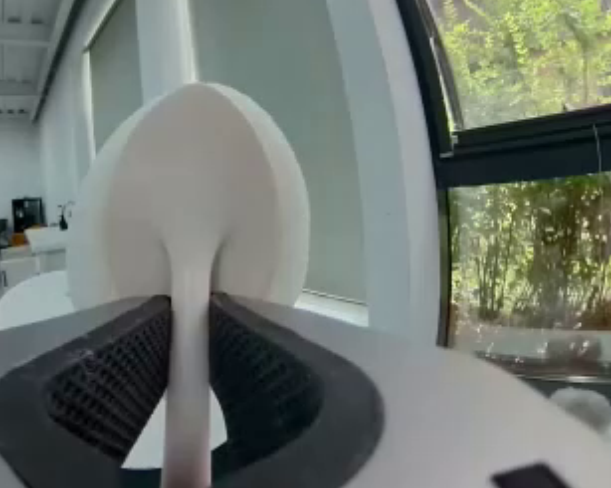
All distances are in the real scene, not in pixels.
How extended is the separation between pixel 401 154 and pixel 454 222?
282mm

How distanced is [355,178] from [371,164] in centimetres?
6.6

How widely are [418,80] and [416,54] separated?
7.5 cm

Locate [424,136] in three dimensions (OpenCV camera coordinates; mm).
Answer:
(356, -283, 869)

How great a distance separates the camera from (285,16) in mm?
848

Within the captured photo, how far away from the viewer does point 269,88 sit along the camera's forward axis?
0.980 meters

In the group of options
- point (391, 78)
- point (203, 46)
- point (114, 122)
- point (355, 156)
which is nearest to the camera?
point (391, 78)

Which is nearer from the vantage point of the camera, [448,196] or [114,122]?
[448,196]

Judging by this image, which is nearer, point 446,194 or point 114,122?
point 446,194

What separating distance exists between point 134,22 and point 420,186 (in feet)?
6.577

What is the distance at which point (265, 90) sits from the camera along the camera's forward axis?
0.990 m

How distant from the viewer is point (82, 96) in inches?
86.74

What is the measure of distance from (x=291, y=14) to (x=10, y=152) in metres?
4.724

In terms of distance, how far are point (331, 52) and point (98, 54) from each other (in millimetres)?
2454

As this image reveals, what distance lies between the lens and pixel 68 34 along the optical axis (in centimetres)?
194.0

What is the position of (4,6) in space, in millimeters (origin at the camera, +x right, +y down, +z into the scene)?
(-2644, -2066, 1226)

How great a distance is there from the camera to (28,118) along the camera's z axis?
2.944 meters

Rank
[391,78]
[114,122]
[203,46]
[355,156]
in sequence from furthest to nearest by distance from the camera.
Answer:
[114,122]
[203,46]
[355,156]
[391,78]

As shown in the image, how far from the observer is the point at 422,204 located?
2.890 feet

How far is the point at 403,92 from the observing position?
2.587 feet

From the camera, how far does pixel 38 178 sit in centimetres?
330.4

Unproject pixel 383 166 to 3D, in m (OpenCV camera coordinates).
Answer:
(0.217, -0.199, 0.845)
